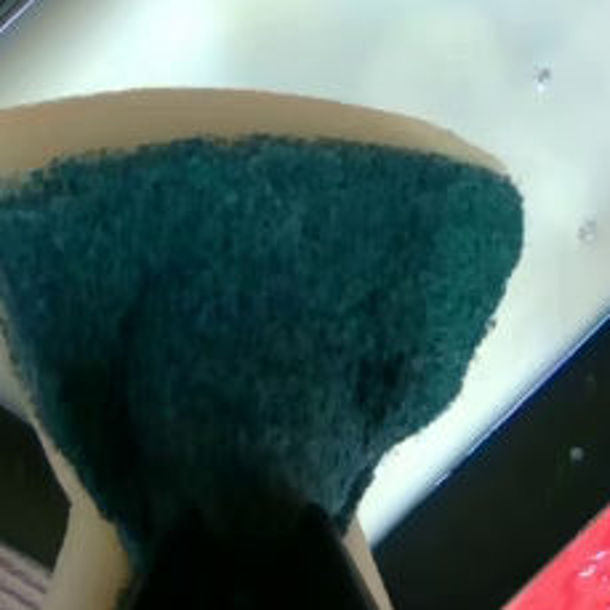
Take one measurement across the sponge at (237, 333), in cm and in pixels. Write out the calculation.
Physical size ≈ 5.2 cm
Endpoints: (20, 376), (503, 281)
Size in pixels = √((503 - 20)² + (376 - 281)²) = 492 px
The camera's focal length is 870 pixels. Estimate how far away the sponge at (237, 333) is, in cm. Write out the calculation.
Distance = focal length × physical size / size in pixels = 870 × 5.2 / 492 = 9.2 cm
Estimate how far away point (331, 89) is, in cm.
19.3
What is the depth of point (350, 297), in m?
0.087
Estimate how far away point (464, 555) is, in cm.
22.9
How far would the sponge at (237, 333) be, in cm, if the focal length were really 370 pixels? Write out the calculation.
Distance = focal length × physical size / size in pixels = 370 × 5.2 / 492 = 3.9 cm
